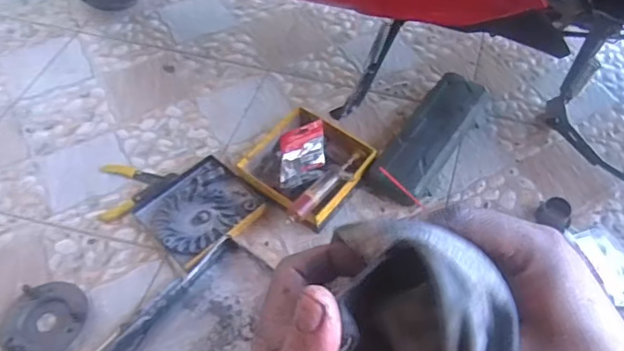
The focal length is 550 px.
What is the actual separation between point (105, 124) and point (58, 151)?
8.3 centimetres

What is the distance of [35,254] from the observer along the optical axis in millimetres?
946

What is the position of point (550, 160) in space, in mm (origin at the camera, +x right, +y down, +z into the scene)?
(444, -27, 949)

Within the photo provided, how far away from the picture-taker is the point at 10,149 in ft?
3.49

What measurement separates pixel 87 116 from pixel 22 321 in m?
0.38

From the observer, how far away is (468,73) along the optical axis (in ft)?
3.54

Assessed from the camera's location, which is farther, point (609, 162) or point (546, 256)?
point (609, 162)

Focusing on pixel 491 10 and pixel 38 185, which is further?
pixel 38 185

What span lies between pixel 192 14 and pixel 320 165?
0.52 metres

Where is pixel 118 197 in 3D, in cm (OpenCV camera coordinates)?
(-30.1, 3.2, 98.0)

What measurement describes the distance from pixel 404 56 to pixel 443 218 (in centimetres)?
93.8

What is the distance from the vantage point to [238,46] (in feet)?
3.80

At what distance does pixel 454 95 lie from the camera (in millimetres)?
990

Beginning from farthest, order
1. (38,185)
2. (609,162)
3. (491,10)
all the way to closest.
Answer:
(38,185), (609,162), (491,10)

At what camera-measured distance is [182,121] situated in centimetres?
106.0

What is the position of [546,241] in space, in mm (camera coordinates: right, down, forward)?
(107, 30, 235)

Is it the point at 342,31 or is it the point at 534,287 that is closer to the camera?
the point at 534,287

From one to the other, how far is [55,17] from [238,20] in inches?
14.61

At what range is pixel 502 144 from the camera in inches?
38.54

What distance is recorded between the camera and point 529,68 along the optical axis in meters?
1.07

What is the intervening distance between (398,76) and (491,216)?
883mm

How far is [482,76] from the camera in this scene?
1.08 m

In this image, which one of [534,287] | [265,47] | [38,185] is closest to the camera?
[534,287]
